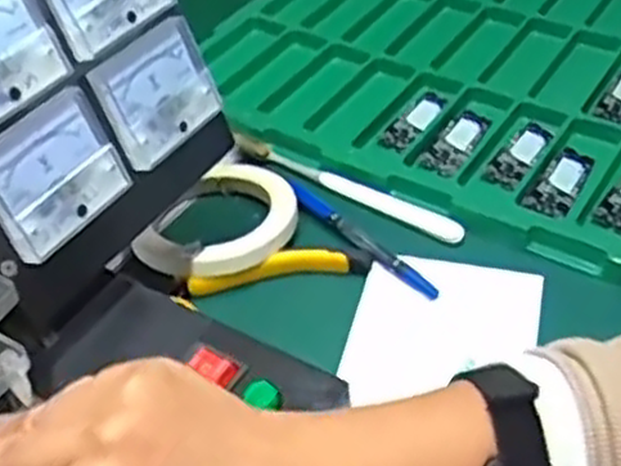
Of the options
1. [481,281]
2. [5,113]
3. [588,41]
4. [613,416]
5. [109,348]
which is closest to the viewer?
[613,416]

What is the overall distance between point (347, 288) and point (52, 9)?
0.808 feet

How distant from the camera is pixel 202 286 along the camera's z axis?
0.538 m

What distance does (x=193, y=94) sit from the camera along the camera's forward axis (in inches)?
18.57

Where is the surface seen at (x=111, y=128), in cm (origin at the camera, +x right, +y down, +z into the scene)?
(-9.9, -5.2, 43.8)

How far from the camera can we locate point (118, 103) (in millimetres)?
435

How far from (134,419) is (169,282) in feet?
0.828

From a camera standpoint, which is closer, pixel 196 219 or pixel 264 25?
pixel 196 219

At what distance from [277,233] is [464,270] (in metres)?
0.118

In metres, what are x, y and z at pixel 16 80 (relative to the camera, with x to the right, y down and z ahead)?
(-0.129, -0.067, 0.387)

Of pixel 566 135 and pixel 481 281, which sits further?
pixel 566 135

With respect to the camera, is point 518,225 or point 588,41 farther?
point 588,41

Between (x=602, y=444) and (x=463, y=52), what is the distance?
52.1 centimetres

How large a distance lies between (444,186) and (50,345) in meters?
0.283

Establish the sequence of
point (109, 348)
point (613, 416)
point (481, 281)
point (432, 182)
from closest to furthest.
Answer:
point (613, 416) < point (109, 348) < point (481, 281) < point (432, 182)

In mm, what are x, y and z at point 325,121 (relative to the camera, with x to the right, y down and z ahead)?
(14, -100, 784)

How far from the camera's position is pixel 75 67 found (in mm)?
414

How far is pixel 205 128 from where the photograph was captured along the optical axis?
0.493m

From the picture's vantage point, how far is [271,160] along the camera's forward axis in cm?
63.9

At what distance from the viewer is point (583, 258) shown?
534 millimetres

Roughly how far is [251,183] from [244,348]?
205mm

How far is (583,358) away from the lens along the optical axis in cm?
36.6

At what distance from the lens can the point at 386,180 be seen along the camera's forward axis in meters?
0.589
